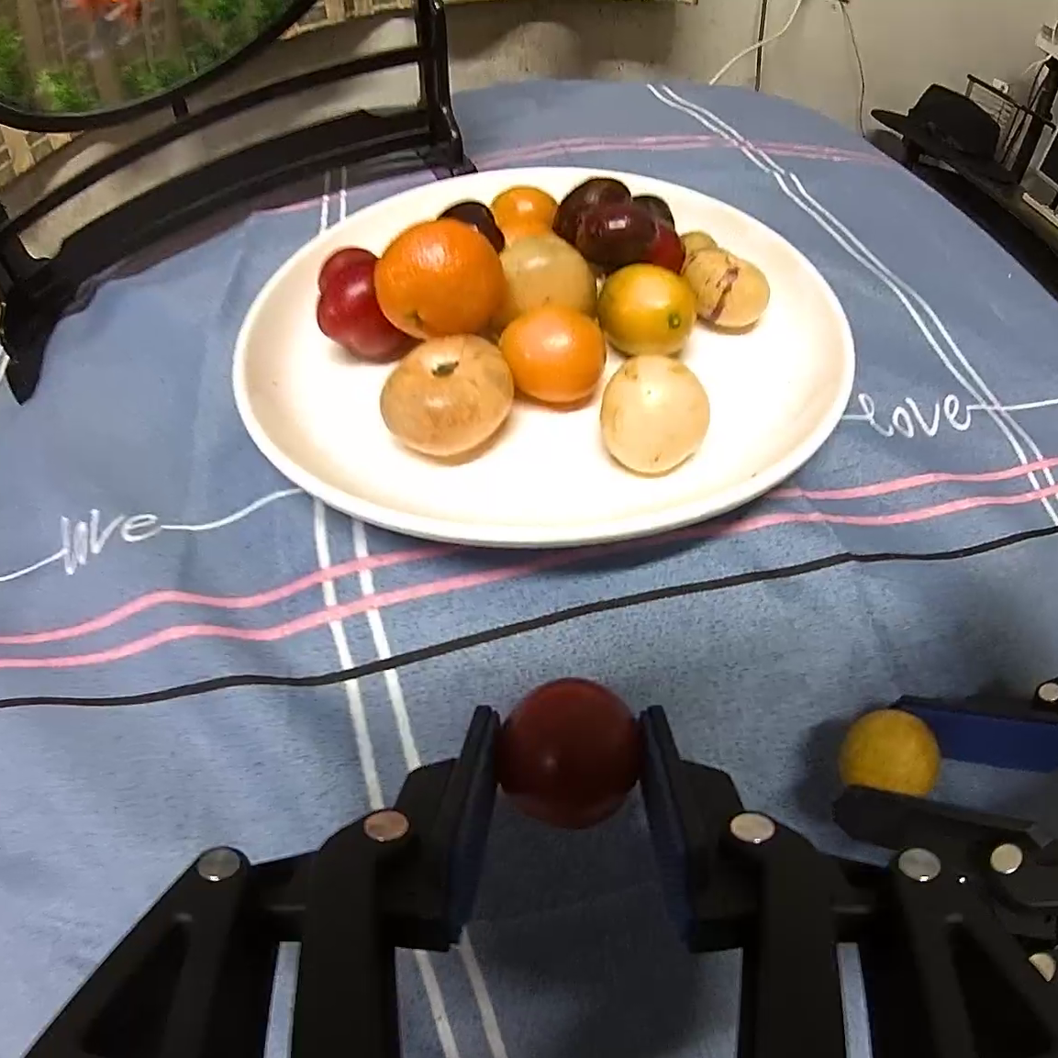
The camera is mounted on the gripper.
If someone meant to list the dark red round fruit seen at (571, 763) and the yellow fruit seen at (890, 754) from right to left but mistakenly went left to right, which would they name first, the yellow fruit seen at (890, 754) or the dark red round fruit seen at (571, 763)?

the dark red round fruit

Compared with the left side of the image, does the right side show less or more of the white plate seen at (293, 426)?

less

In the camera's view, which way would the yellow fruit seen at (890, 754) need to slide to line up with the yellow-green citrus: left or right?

left

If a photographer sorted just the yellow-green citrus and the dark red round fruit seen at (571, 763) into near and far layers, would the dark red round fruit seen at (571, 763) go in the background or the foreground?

the foreground

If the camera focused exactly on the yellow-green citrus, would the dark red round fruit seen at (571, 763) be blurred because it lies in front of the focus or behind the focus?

in front of the focus

